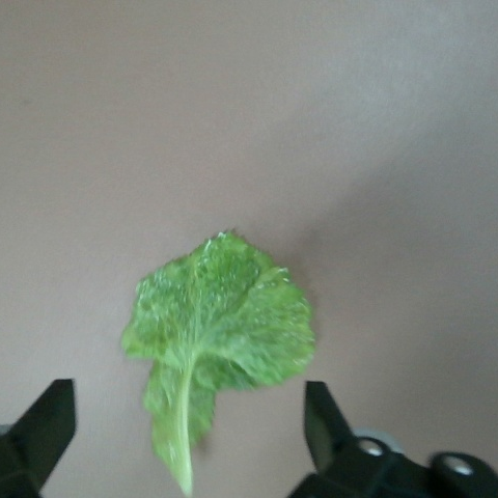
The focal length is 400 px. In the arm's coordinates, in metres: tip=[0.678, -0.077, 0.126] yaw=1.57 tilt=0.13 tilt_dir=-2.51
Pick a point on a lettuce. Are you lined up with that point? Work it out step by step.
Lettuce: at (222, 316)
Where the gripper would land: (212, 347)
Gap right in the picture: about 0.008 m
Gap up in the picture: about 0.020 m
Picture right, in the arm's axes = (cos(yaw), sin(yaw)) = (cos(1.57), sin(1.57)) = (0.001, 1.000)
Picture up, in the arm's axes = (-sin(yaw), cos(yaw)) = (-1.000, 0.001)
Move = gap right * picture right + gap up * picture up = 0.008 * (0.001, 1.000) + 0.020 * (-1.000, 0.001) = (-0.020, 0.008) m
Goal = tip + move = (0.678, -0.077) + (-0.020, 0.008) = (0.658, -0.069) m
Length of the move = sqrt((-0.020)^2 + 0.008^2) = 0.022 m
Lined up (within 0.02 m)? 0.022 >= 0.02, so no
